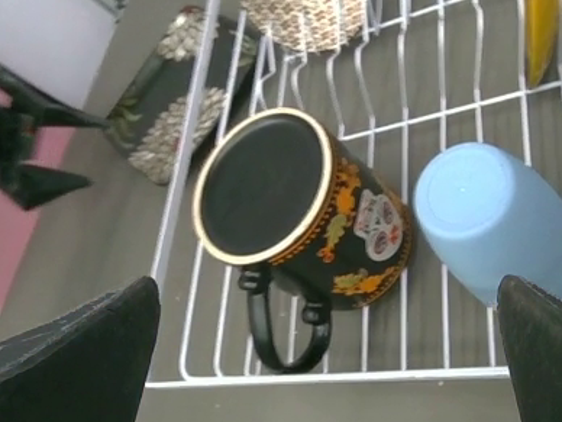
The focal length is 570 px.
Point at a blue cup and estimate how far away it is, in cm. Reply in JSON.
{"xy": [494, 221], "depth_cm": 26.0}
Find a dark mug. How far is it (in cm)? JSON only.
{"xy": [291, 212], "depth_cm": 31.8}
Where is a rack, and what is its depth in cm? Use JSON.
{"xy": [430, 81], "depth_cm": 47.3}
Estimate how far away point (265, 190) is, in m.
0.337
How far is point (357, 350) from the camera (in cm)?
41.2
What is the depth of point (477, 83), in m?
0.444
